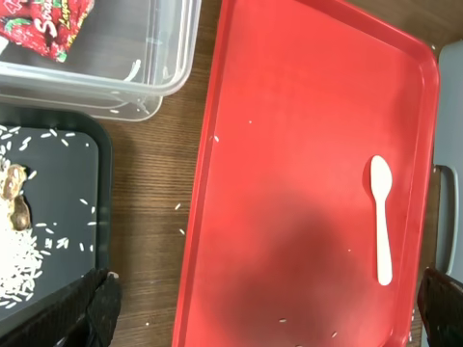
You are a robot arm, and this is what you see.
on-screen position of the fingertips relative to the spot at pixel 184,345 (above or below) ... above
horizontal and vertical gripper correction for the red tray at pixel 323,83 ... right: 6 centimetres / up: 1 centimetre
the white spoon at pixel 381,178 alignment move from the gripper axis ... right: 13 centimetres / down: 10 centimetres
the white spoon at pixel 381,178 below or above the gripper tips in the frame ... above
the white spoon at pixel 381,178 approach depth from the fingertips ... 26 centimetres
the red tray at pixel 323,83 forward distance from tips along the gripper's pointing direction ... 28 centimetres
